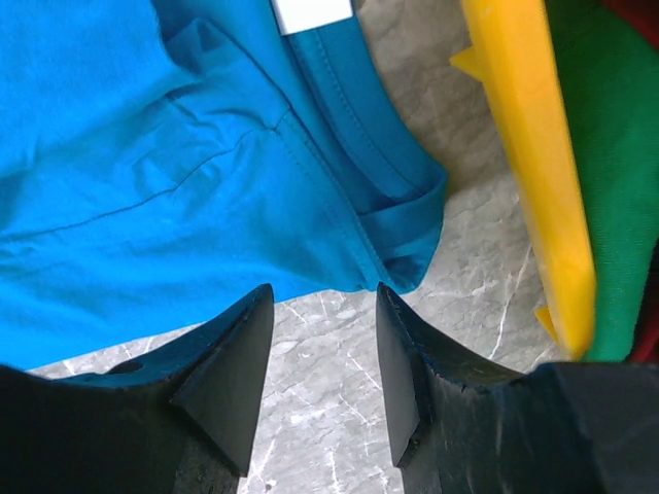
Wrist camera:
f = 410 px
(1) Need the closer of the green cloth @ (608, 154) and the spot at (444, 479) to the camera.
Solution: The spot at (444, 479)
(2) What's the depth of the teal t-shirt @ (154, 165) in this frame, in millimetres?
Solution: 148 millimetres
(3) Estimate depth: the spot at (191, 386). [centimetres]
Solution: 6.9 centimetres
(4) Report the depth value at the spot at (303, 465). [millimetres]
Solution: 278 millimetres
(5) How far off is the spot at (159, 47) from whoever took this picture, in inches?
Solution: 4.6 inches
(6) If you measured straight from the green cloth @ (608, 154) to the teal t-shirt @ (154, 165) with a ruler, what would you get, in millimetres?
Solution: 145 millimetres
